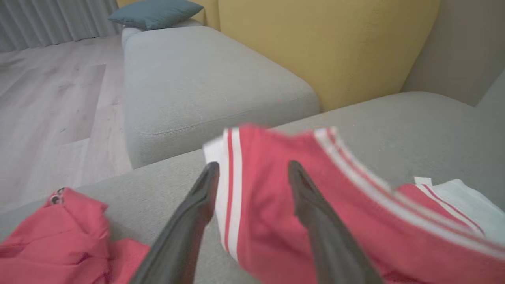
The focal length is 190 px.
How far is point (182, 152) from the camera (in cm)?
45.2
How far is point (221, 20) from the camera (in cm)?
122.0
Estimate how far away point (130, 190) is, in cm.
26.5
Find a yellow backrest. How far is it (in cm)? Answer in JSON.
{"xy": [323, 47], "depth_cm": 57.8}
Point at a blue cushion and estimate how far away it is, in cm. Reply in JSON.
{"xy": [156, 12], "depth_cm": 117.8}
